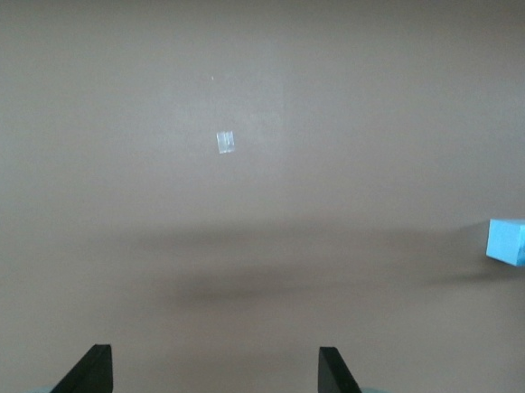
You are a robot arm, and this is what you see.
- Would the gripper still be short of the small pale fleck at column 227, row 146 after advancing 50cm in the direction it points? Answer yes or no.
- no
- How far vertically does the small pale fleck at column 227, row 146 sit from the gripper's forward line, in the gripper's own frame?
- 14.1cm up
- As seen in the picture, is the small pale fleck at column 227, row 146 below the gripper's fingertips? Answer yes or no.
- no
